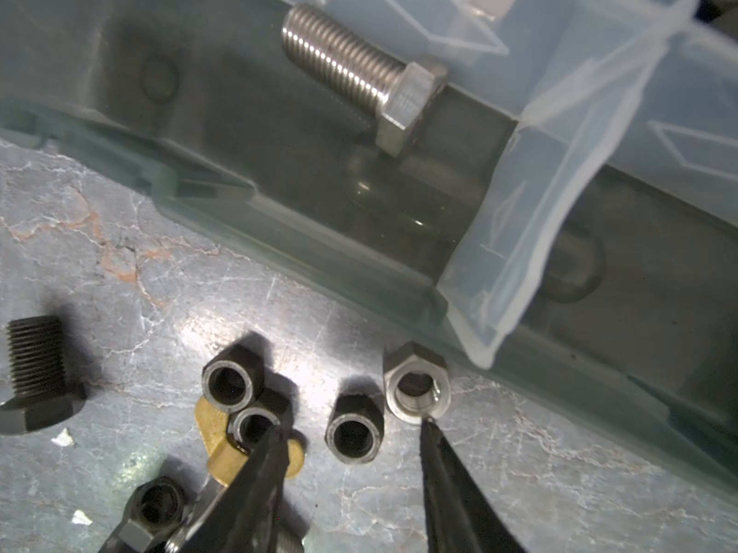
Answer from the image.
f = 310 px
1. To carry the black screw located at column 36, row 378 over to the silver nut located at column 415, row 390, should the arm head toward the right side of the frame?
yes
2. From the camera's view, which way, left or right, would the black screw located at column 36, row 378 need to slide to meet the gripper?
right
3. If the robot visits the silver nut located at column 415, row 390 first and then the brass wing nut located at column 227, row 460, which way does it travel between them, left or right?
left
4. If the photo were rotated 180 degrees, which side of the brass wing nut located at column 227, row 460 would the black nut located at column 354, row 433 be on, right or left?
left
